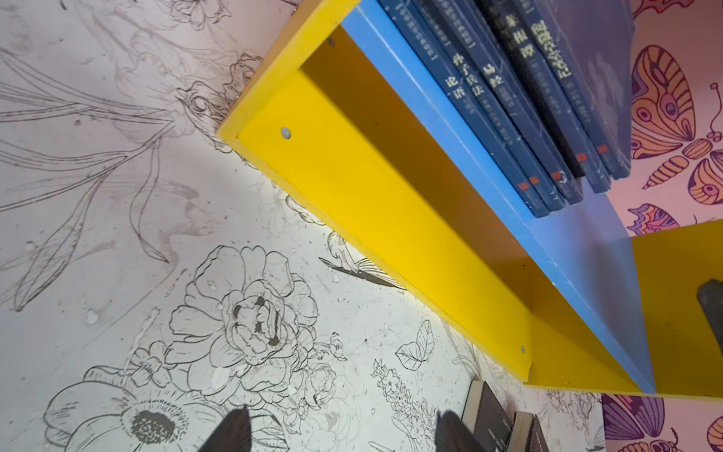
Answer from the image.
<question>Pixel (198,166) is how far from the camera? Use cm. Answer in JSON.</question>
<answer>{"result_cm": 23.6}</answer>
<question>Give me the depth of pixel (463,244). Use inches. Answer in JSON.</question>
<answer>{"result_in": 17.4}</answer>
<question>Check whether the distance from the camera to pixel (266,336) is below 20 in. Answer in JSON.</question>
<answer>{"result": true}</answer>
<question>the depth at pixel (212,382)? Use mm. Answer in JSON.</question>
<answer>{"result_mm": 209}</answer>
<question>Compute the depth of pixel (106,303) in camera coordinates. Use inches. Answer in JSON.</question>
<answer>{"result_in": 7.1}</answer>
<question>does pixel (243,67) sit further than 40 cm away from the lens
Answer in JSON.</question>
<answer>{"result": false}</answer>
